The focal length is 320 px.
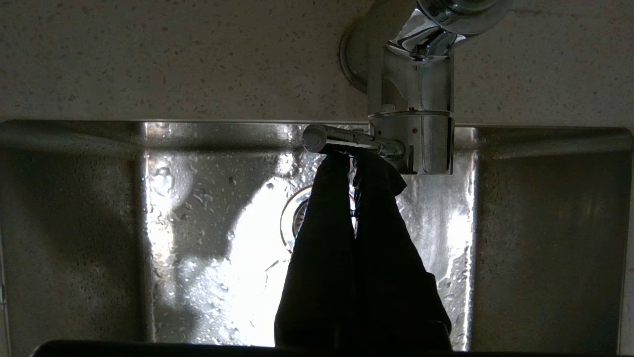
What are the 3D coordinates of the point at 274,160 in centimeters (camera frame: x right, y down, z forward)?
(-6.2, -3.1, 45.0)

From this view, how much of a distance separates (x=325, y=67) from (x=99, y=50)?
0.511 feet

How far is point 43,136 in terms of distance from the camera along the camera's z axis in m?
0.240

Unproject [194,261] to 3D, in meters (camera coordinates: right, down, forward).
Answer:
(-0.172, 0.107, 0.442)

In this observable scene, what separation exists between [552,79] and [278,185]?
12.90 inches

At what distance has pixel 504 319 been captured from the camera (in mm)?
441

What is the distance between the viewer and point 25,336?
239 mm

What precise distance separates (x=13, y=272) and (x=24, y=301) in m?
0.026

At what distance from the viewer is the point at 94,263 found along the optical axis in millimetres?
327

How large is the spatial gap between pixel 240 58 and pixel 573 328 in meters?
0.434

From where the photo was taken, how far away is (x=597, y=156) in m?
0.322

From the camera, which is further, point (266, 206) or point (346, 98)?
point (266, 206)

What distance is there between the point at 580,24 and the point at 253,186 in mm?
386

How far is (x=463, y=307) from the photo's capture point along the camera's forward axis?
0.507 meters

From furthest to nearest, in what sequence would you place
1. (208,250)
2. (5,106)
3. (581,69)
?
1. (208,250)
2. (581,69)
3. (5,106)

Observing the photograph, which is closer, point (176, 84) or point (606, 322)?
point (176, 84)

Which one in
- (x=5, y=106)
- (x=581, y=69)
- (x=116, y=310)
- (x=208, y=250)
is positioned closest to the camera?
(x=5, y=106)

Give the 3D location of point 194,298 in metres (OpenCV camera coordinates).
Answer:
(-0.174, 0.160, 0.447)

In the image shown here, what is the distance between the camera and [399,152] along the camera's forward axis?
166mm

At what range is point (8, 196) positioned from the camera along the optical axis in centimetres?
22.6

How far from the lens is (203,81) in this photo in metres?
0.230

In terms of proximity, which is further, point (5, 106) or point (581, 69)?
point (581, 69)

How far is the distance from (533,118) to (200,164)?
37.8 cm
